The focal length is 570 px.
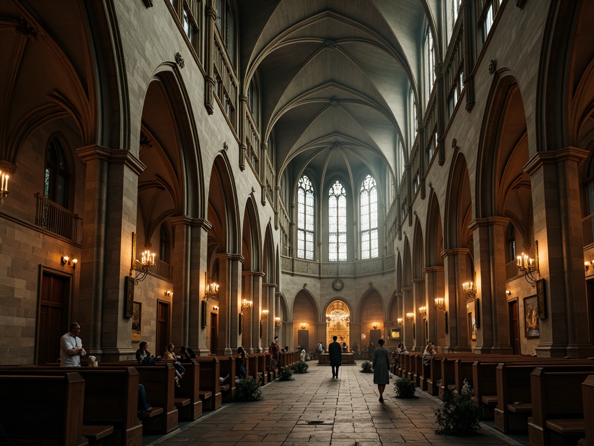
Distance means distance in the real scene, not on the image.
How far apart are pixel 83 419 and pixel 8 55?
9.42 metres

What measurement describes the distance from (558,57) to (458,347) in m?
11.0

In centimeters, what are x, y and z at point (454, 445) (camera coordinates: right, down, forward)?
(190, 267, 682)

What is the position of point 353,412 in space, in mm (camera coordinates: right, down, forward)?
(994, 3321, 10039)

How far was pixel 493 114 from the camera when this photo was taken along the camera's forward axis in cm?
1398

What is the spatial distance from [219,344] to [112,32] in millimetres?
13143

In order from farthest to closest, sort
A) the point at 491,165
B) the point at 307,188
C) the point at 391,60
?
the point at 307,188 > the point at 391,60 > the point at 491,165

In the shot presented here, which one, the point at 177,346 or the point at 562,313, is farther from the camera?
the point at 177,346

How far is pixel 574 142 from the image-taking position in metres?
10.2

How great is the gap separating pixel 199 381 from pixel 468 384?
4908 mm

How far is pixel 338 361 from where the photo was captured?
64.2 feet

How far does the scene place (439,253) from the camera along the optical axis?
24.3 metres

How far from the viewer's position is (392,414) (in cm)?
975

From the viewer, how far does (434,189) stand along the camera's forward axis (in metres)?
21.8

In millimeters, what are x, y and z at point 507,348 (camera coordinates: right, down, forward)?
(5343, 3177, 14338)

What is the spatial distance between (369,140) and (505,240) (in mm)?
13698

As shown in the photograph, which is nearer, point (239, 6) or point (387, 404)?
point (387, 404)

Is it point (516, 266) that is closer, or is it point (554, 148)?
point (554, 148)

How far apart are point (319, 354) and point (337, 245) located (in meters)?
13.0

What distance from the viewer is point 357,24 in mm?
24614

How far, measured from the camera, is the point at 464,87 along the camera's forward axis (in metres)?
16.0

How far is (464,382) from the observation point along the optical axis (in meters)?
9.96

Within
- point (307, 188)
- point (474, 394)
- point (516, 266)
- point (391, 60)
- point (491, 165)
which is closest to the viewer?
point (474, 394)
